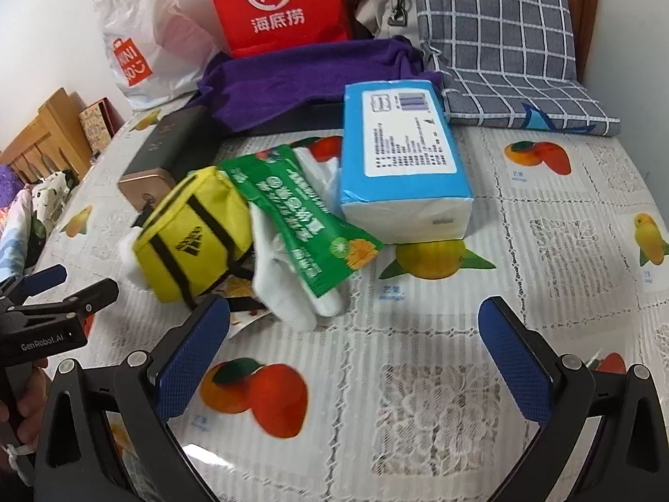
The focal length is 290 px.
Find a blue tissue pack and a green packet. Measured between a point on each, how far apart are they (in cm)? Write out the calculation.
Blue tissue pack: pixel (405, 188), depth ≈ 18.8 cm
Green packet: pixel (328, 249), depth ≈ 17.0 cm
Difference in the image plane ≈ 6.0 cm
Depth difference = 18.8 - 17.0 = 1.8 cm
Straight-line distance = sqrt(difference in the image plane^2 + depth difference^2) = sqrt(6.0^2 + 1.8^2) = 6.3 cm
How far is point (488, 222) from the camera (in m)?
0.229
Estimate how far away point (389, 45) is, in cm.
38.2
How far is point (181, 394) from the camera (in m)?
0.064
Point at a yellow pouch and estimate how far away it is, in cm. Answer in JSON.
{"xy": [196, 238], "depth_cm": 19.7}
